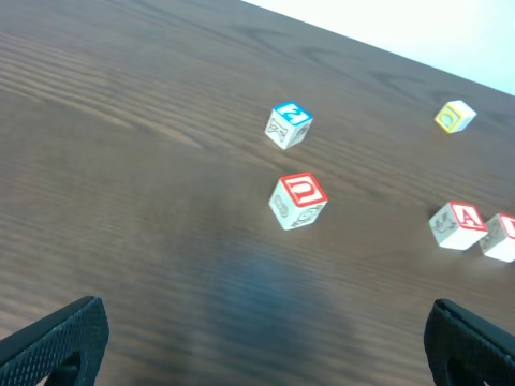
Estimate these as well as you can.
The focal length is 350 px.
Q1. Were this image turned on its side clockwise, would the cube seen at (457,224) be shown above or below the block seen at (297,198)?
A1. below

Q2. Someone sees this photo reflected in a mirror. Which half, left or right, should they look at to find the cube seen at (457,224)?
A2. left

